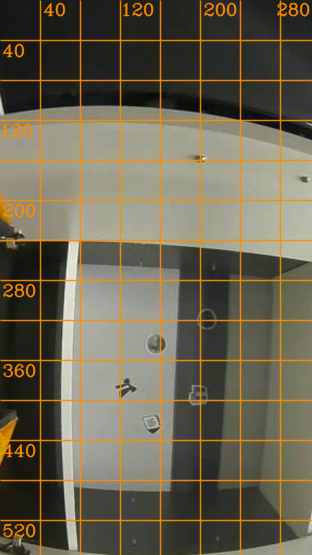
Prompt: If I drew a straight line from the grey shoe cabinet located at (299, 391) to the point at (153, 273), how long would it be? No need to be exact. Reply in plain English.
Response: About 38 centimetres apart.

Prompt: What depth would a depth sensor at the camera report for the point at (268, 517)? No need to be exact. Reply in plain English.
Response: Somewhere near 46 centimetres.

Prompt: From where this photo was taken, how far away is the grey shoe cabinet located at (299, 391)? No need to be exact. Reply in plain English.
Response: I'd estimate 50 centimetres.

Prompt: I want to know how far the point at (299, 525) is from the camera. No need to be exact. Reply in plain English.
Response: Somewhere near 39 centimetres.

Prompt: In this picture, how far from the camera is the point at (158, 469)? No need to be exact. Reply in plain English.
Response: That's 62 centimetres.

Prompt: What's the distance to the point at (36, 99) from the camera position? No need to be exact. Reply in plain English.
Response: Somewhere near 77 centimetres.

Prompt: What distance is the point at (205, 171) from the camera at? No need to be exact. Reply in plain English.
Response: The point at (205, 171) sits about 24 centimetres away.

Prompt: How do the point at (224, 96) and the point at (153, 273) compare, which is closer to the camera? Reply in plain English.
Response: That would be the point at (153, 273).

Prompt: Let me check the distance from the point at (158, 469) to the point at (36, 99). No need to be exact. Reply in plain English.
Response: Looks like 95 centimetres.

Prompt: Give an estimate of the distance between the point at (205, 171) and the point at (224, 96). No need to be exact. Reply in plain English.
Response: Close to 72 centimetres.

